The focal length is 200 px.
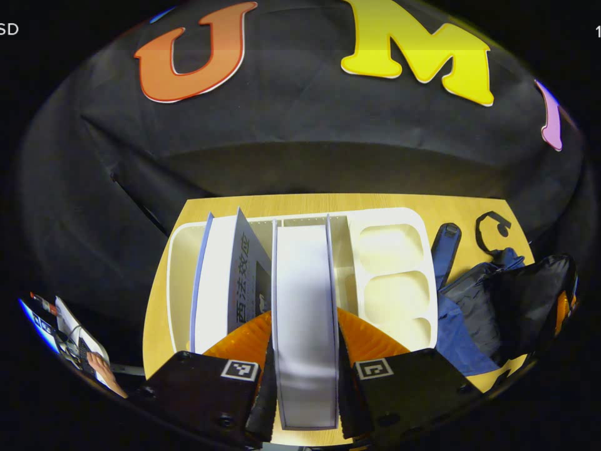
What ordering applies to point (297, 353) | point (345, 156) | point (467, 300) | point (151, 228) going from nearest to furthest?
point (297, 353) < point (467, 300) < point (345, 156) < point (151, 228)

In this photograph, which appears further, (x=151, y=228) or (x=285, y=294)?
(x=151, y=228)

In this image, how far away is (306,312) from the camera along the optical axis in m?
0.103

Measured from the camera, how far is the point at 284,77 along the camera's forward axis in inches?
9.99

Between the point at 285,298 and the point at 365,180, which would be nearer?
the point at 285,298

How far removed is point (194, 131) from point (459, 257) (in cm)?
68.0

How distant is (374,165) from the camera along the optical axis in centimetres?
41.0

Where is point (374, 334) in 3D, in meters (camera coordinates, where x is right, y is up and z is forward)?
(0.040, -0.068, 0.089)

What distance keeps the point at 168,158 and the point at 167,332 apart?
1.494ft

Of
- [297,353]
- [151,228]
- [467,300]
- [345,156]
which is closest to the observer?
[297,353]

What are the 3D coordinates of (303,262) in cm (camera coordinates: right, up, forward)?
(0.2, -2.6, 12.3)

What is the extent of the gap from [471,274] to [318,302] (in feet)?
1.154

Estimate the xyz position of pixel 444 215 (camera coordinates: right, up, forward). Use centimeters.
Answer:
(36.9, 3.2, 42.0)

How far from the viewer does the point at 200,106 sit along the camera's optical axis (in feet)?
0.958

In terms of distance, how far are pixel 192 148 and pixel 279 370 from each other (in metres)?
0.477

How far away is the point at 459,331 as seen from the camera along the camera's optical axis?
23.4 cm

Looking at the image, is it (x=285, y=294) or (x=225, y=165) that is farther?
(x=225, y=165)

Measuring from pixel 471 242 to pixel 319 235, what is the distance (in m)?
0.485

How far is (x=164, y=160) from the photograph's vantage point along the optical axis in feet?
1.302

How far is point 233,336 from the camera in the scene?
9.1cm

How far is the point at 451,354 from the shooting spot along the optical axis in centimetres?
21.4

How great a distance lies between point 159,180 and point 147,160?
8.5 cm

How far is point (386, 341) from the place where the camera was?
0.080 metres
